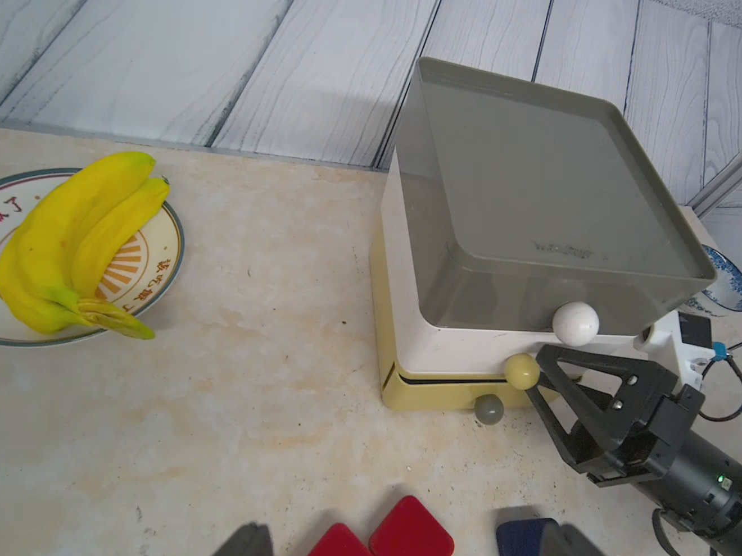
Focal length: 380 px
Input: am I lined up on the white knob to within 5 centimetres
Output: no
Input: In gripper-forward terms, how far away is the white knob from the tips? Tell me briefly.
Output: About 15.9 centimetres, forward only.
